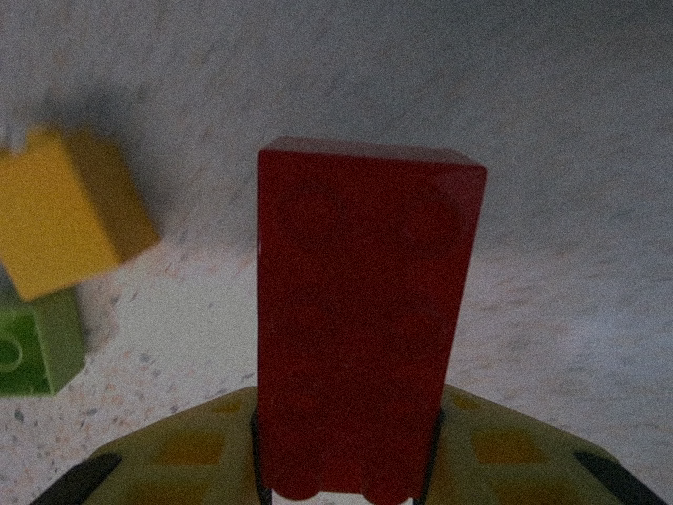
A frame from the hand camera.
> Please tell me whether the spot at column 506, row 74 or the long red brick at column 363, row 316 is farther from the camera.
the spot at column 506, row 74
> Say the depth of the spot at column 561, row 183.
approximately 0.148 m
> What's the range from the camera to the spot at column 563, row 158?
approximately 0.146 m
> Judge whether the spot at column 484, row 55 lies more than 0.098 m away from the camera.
yes
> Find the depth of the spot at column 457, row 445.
approximately 0.066 m
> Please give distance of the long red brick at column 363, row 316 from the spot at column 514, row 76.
approximately 0.117 m
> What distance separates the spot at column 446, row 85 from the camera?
approximately 0.138 m
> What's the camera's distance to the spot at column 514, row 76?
approximately 0.138 m
